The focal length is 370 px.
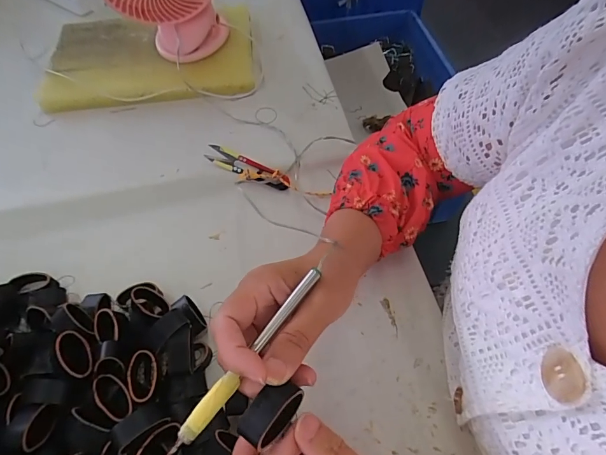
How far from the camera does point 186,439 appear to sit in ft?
0.691

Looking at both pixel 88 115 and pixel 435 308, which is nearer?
pixel 435 308

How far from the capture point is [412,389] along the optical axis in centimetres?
32.2

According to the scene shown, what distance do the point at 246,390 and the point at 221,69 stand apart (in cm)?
43.6

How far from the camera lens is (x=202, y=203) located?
0.433 m

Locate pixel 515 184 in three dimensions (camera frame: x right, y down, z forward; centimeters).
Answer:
(14.4, -2.9, 24.8)

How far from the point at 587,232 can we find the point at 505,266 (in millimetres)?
57

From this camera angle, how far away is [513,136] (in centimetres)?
26.3

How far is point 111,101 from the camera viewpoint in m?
0.492

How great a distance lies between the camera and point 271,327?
0.766 feet

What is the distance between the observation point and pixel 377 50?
1.298 m

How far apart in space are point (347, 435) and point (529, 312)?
179mm

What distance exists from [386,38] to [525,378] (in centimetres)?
132.7

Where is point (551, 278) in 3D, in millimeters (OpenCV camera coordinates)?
(144, 29, 212)

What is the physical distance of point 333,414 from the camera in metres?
0.316

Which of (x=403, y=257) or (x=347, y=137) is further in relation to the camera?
(x=347, y=137)

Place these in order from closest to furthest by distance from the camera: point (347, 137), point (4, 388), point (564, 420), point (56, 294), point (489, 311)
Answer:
point (564, 420), point (489, 311), point (4, 388), point (56, 294), point (347, 137)

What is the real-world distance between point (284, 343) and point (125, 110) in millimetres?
421

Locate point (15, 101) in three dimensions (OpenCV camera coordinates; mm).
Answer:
(-387, -170, 501)

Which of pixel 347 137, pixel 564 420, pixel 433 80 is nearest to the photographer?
pixel 564 420

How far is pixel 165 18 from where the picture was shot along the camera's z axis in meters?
0.478

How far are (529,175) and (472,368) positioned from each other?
136mm

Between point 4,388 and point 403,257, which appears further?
point 403,257
